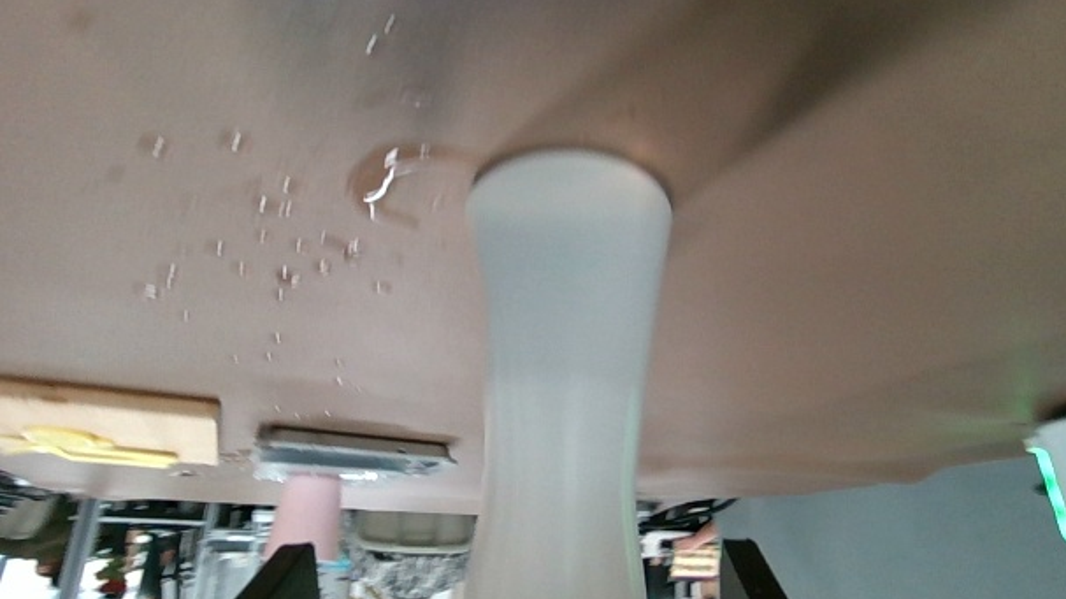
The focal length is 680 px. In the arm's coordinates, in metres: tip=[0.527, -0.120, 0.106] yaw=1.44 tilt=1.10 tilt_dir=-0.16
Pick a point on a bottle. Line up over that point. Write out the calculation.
Bottle: at (557, 455)
Going straight down, the gripper lands at: (546, 139)
Error right in the image ~ 0.007 m
Error up in the image ~ -0.013 m
Image right, in the arm's axes = (cos(yaw), sin(yaw)) = (cos(1.44), sin(1.44)) = (0.130, 0.991)
Image up, in the arm's axes = (-sin(yaw), cos(yaw)) = (-0.991, 0.130)
Move = error right * image right + error up * image up = 0.007 * (0.130, 0.991) + (-0.013) * (-0.991, 0.130) = (0.014, 0.005) m
New position = tip + move = (0.527, -0.120) + (0.014, 0.005) = (0.541, -0.115) m
Length of the move = sqrt(0.014**2 + 0.005**2) = 0.015 m
Lined up before moving (within 0.02 m)? 0.015 < 0.02, so yes
